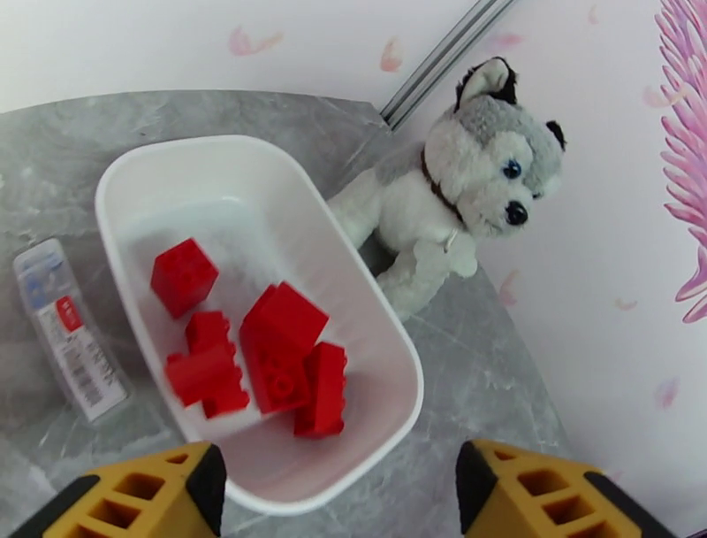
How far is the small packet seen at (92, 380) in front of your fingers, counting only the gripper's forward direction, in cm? About 6.8 cm along the axis.
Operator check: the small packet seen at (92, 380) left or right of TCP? Pretty sure it's left.
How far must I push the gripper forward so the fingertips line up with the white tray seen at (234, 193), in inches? 9.5 in forward.
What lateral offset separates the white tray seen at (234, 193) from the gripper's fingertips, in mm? About 94 mm to the left.
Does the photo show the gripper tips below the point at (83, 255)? Yes.
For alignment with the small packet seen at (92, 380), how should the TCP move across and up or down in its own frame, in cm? Go 14.9 cm to the left and 4.8 cm down.
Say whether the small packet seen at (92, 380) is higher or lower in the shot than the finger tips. The small packet seen at (92, 380) is higher in the shot.
